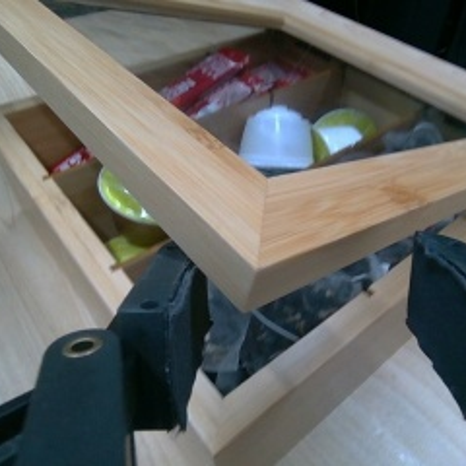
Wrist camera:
The span of the white cup at (274, 146) from edge to edge is 3.8 centimeters.
